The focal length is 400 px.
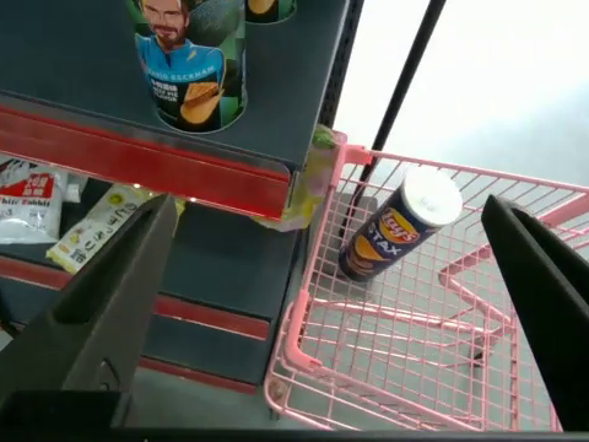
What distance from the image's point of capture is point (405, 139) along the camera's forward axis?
1618 mm

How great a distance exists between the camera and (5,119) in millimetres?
277

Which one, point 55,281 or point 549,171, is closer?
point 55,281

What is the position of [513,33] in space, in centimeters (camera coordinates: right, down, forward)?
(106.8, -91.4, 194.4)

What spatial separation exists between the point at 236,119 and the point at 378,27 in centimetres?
168.0

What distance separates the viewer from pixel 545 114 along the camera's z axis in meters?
1.76

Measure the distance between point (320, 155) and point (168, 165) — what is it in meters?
0.35

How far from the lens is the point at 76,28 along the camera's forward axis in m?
0.32

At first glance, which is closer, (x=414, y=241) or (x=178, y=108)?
(x=178, y=108)

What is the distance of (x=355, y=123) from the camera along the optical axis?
151.6 centimetres

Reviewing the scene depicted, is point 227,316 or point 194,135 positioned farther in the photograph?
point 227,316

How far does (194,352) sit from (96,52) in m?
0.81

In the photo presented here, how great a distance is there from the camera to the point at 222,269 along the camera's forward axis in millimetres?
673

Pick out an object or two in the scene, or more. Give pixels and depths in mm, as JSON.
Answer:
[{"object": "dark blue chip can", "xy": [393, 231], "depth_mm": 455}]

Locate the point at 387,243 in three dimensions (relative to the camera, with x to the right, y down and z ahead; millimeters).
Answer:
(109, 27, 476)

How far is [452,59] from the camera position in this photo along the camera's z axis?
183.5cm

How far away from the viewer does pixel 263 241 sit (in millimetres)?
703

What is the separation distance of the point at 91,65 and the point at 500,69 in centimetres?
198.6
